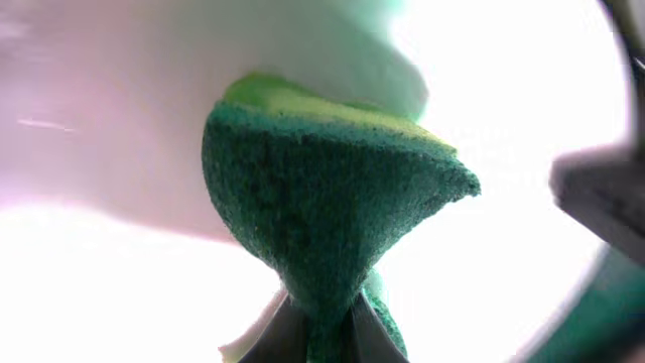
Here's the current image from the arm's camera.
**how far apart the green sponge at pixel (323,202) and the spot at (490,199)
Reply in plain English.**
Around 7.0 centimetres.

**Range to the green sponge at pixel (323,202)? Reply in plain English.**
7.4 centimetres, roughly.

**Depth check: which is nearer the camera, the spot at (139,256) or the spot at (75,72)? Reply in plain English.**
The spot at (75,72) is nearer the lens.

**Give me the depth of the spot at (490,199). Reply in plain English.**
I'd estimate 11.3 centimetres.

